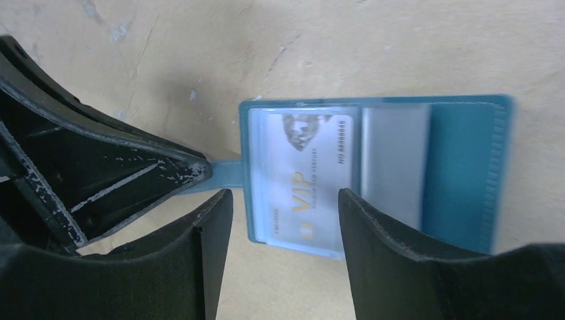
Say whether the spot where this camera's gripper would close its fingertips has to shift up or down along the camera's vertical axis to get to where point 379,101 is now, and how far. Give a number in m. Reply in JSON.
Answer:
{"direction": "up", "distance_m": 0.052}

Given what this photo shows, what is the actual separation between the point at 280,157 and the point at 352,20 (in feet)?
0.297

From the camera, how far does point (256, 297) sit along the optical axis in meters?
0.236

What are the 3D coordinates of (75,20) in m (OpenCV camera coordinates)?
(-0.185, -0.126, 0.249)

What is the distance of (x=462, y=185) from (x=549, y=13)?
0.087 m

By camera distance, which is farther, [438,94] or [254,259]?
[254,259]

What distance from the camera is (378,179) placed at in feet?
0.530

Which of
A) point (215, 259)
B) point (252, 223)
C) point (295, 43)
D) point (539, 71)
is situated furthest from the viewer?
point (252, 223)

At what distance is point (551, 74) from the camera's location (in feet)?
0.440

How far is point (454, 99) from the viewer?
152 mm

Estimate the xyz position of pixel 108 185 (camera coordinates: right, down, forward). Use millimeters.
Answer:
(-99, 11, 158)

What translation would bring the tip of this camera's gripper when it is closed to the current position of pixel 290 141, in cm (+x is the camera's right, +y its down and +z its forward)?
(0.3, -3.0, 3.0)

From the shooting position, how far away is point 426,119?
0.481 ft

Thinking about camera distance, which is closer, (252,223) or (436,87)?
(436,87)

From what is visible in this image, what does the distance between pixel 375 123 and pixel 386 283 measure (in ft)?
0.316

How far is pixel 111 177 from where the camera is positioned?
157 mm

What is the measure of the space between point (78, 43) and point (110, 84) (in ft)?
0.161

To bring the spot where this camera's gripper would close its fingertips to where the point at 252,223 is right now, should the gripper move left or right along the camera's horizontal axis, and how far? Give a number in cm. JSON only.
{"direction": "left", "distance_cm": 2.4}

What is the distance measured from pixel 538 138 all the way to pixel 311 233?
0.132 meters

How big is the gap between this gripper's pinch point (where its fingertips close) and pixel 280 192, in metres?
0.042

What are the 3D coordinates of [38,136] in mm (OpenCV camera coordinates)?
(-115, -13, 131)

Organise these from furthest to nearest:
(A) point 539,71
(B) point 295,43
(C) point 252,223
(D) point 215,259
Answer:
(C) point 252,223 > (B) point 295,43 > (A) point 539,71 > (D) point 215,259

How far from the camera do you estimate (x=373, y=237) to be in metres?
0.088

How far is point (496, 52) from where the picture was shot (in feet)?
0.461

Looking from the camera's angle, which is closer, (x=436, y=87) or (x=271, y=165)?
(x=436, y=87)

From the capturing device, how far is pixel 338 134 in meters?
0.166
